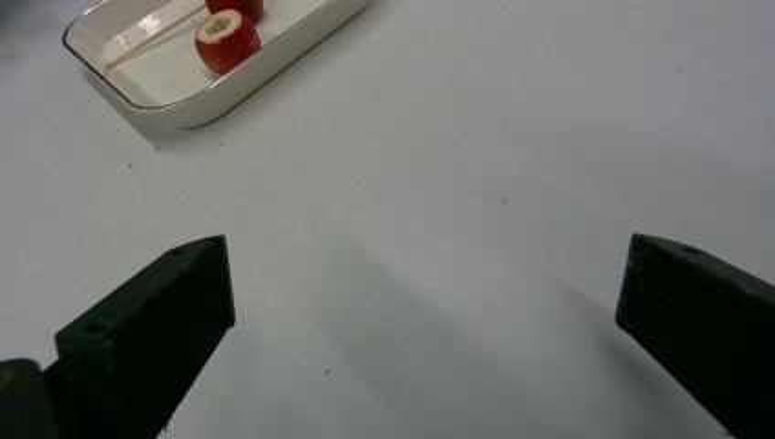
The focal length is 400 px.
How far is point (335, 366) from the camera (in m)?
0.113
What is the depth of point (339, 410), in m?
0.106
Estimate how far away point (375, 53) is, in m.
0.192
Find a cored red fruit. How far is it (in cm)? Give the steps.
Pixel: (227, 35)
Edges: (201, 58), (249, 22)
Size in pixels = √((249 − 201)² + (58 − 22)²) = 60 px
Real size ≈ 2.9 cm
Depth = focal length × real size / size in pixels = 400 × 2.9 / 60 = 19.3 cm
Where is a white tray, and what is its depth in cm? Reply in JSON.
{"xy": [165, 85], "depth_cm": 20.9}
